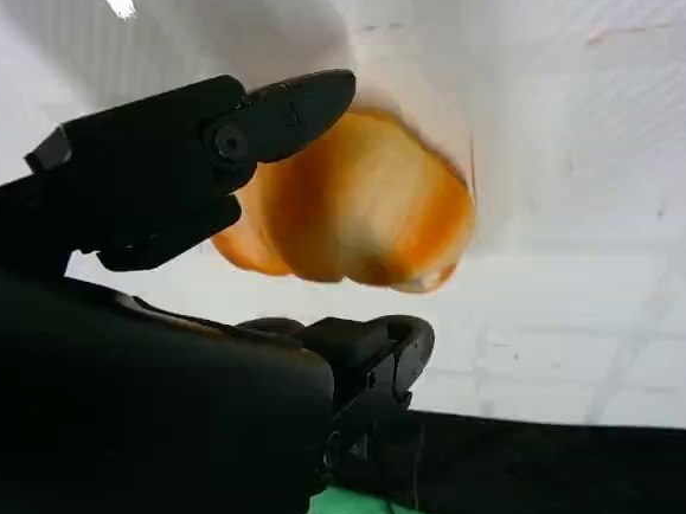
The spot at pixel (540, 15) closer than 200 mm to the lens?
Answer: yes
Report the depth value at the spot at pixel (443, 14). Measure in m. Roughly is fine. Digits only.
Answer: 0.13
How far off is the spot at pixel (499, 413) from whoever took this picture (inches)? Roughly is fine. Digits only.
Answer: 17
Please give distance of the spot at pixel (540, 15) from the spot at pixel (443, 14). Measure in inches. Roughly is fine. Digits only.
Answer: 1
